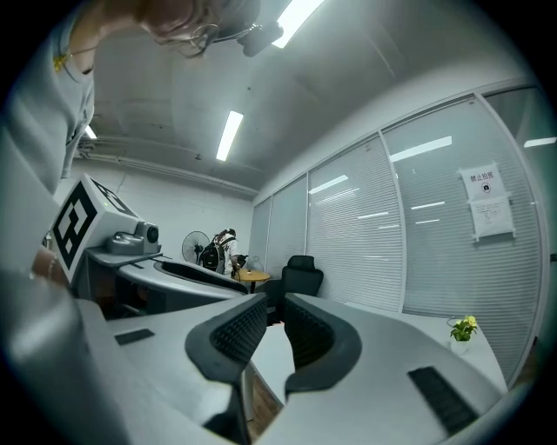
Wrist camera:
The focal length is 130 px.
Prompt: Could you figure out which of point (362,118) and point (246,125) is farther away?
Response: point (246,125)

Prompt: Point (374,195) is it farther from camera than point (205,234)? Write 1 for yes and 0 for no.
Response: 0

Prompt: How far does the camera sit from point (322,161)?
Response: roughly 1.52 meters

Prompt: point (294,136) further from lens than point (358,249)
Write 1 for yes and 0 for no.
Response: 1

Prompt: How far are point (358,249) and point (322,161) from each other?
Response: roughly 1.15 meters

